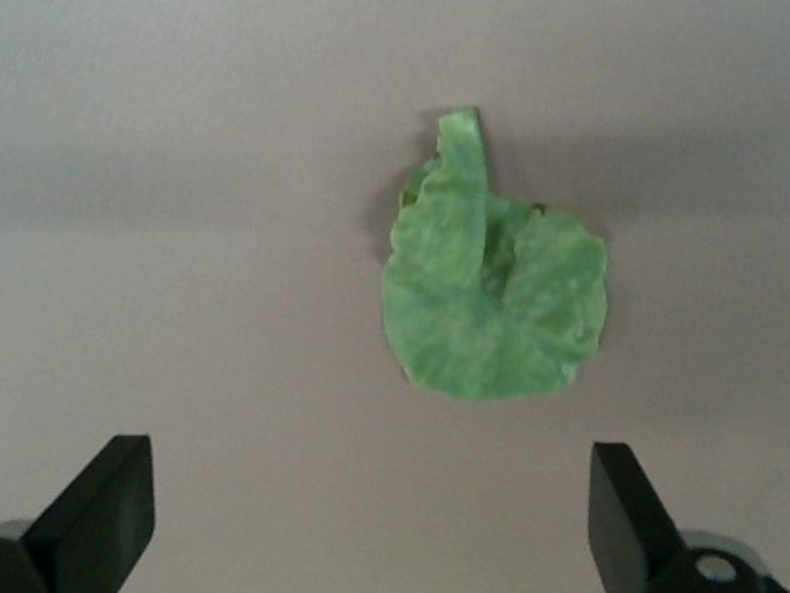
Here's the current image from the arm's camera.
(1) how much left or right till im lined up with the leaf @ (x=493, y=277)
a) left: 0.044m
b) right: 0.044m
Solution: b)
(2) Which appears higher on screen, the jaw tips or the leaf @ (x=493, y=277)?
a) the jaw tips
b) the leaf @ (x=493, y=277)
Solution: b)
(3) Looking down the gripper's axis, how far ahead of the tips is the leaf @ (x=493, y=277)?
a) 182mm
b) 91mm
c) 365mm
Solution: a)
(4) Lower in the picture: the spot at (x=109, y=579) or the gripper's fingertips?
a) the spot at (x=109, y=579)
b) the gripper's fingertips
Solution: a)
